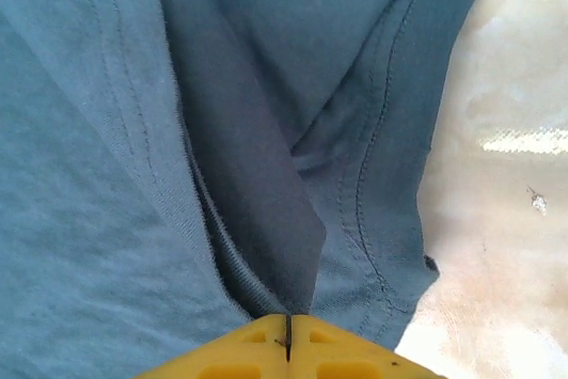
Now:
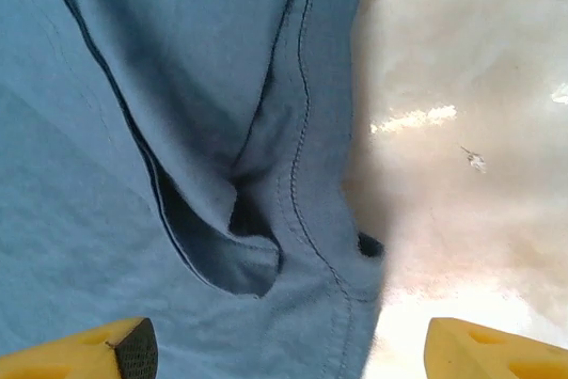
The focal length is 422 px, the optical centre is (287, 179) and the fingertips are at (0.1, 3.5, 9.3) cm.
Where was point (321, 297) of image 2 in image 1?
[358, 302]
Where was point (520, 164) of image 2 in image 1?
out of view
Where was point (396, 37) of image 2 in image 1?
[489, 68]
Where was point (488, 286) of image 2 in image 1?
[522, 320]
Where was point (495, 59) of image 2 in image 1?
out of view
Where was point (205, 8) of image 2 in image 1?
out of view
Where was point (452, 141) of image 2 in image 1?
[519, 179]
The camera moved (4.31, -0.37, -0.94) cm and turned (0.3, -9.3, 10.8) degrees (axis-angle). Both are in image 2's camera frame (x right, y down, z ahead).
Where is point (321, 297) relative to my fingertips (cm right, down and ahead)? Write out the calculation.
In image 1: (358, 302)
Lens distortion: small
Without the rotation = (358, 302) rotated by (-0.3, 9.3, -10.8) degrees = (454, 287)
Parallax in x = 454 - 321 = 133 px
Pixels from centre = 454 - 287 = 167 px
Depth = (focal length * move right - pixels from centre * move ahead) / parallax = (422 * 4.31 - 167 * (-0.94)) / 133 = (1818.82 - (-156.98)) / 133 = 1975.8 / 133 = 14.9 cm
Right of the camera = (x - centre x) * depth / focal length = (321 - 287) * 14.9 / 422 = 1.2 cm
Down from the camera = (y - centre y) * depth / focal length = (297 - 179) * 14.9 / 422 = 4.2 cm
Offset = (right, down, depth) - fingertips = (1.2, 4.2, 14.9) - (0.1, 3.5, 9.3) = (1.1, 0.7, 5.6) cm
Between the fingers? no
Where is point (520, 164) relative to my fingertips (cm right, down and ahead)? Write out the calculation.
In image 1: out of view, so can't triangulate
Depth by eye ~ 12.2 cm
Right of the camera = (x - centre x) * depth / focal length = (520 - 287) * 12.2 / 422 = 6.7 cm
Down from the camera = (y - centre y) * depth / focal length = (164 - 179) * 12.2 / 422 = -0.4 cm
Offset = (right, down, depth) - fingertips = (6.7, -0.4, 12.2) - (0.1, 3.5, 9.3) = (6.6, -3.9, 2.9) cm
Between the fingers? no
